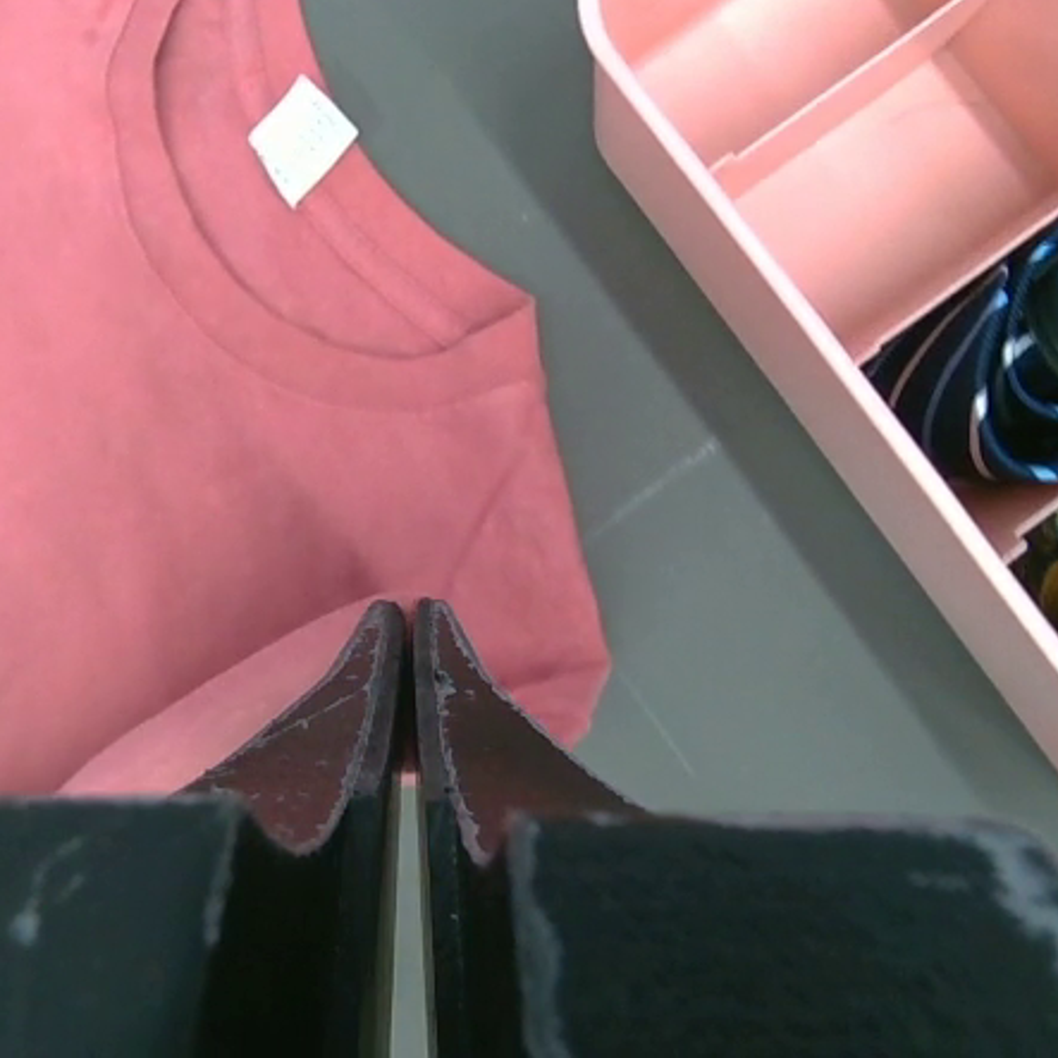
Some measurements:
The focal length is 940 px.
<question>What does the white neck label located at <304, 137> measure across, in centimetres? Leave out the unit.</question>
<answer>3</answer>
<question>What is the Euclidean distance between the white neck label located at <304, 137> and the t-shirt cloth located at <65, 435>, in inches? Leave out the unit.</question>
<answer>5</answer>
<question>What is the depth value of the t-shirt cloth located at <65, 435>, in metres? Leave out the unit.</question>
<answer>0.32</answer>
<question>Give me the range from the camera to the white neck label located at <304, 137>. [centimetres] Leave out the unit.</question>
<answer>30</answer>
